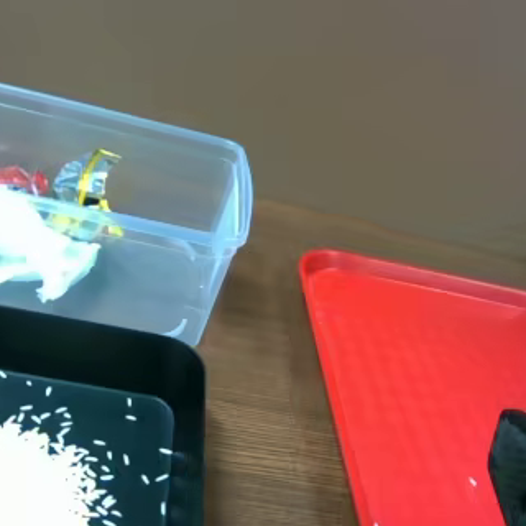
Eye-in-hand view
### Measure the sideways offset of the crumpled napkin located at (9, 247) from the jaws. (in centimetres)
14.3 centimetres to the left

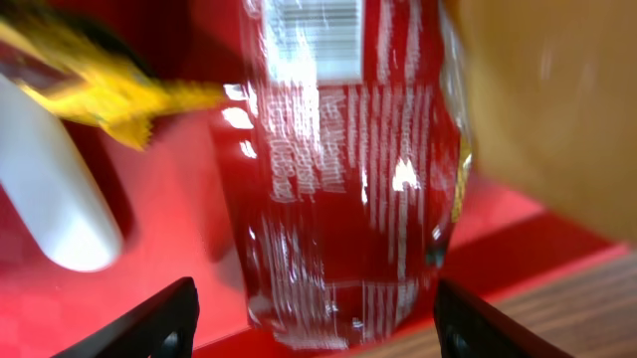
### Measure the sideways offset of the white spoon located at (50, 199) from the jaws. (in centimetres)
7.2 centimetres to the left

